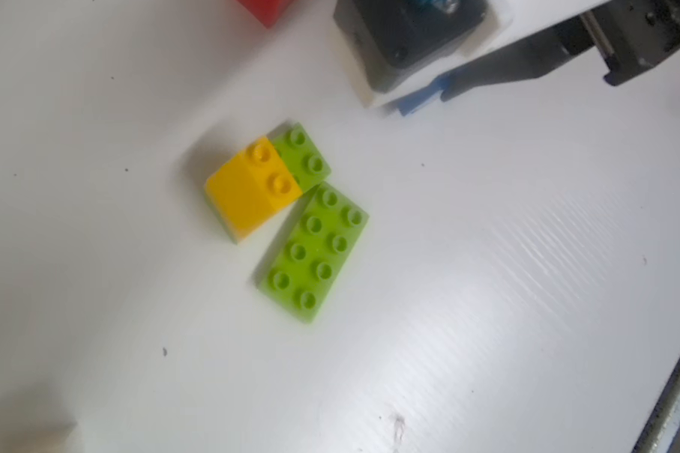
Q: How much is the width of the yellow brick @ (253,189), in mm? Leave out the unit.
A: 38
